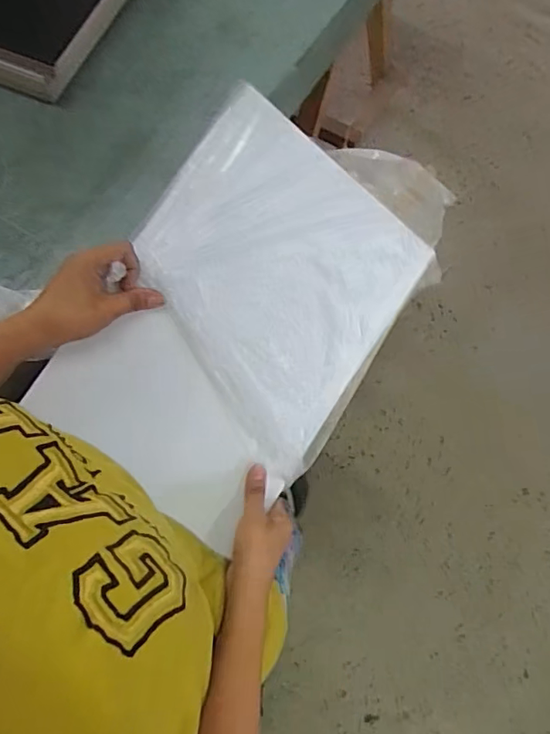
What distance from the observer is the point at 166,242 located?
481mm

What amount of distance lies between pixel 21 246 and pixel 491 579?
4.223 feet

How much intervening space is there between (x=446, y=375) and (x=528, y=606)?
0.612m

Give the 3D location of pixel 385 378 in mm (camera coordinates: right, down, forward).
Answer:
(315, 32, 1479)

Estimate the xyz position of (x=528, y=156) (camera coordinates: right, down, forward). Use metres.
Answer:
(0.855, -0.709, 1.751)

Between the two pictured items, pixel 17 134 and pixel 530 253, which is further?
pixel 530 253

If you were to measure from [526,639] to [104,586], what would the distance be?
4.359 feet

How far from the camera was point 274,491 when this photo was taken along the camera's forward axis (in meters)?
0.517

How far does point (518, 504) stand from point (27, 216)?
1288 millimetres

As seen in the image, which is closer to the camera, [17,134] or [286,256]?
[286,256]

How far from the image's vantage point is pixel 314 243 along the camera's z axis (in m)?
0.527

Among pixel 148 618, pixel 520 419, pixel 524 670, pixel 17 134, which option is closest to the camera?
pixel 148 618

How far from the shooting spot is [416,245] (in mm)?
549

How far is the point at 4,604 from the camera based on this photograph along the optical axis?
0.219 m

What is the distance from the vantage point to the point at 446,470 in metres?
1.383

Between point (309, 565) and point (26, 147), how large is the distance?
43.63 inches

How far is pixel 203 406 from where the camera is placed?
0.511m

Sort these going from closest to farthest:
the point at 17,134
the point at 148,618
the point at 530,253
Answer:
1. the point at 148,618
2. the point at 17,134
3. the point at 530,253

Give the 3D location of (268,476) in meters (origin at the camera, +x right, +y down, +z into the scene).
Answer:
(-0.007, 0.109, 0.517)

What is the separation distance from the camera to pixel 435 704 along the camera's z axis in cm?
121.9

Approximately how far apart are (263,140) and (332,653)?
120.4 centimetres

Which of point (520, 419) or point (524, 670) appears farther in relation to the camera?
point (520, 419)

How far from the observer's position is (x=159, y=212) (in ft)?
1.571
